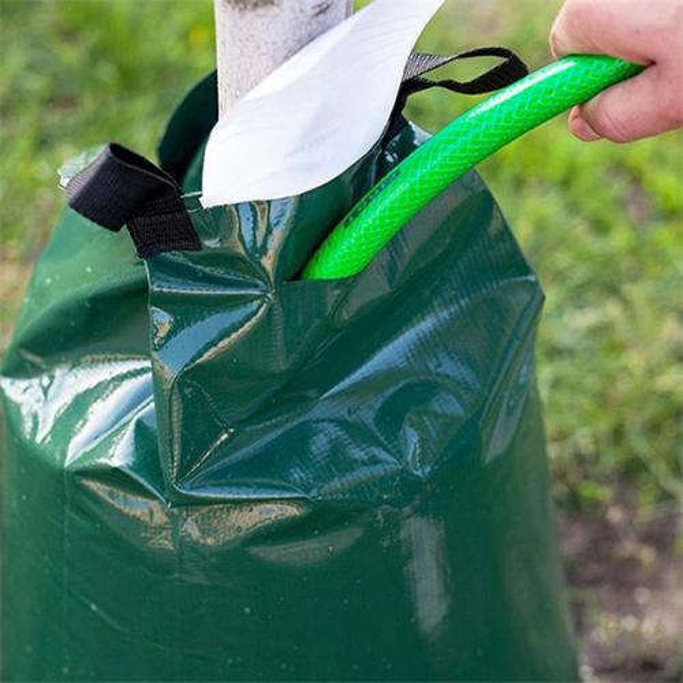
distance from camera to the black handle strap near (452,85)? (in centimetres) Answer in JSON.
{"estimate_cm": 130}
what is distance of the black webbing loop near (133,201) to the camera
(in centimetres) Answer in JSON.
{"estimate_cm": 125}
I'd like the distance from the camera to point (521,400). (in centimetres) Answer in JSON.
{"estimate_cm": 144}
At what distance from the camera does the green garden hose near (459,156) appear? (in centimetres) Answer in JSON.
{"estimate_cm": 126}
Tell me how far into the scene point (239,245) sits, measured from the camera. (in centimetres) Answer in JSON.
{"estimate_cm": 126}
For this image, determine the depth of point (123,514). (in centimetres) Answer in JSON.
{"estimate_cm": 134}
